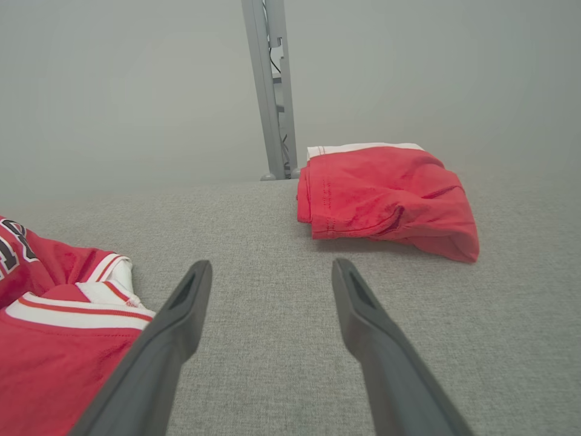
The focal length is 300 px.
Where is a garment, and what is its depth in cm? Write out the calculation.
Pixel: (379, 191)
Endpoints: (298, 181), (470, 207)
Size in pixels = √((470 - 298)² + (207 - 181)²) = 174 px
Real size ≈ 14.0 cm
Depth = focal length · real size / size in pixels = 300 · 14.0 / 174 = 24.1 cm
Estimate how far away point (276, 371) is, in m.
0.178
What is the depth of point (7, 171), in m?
0.753
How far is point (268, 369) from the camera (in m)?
0.180
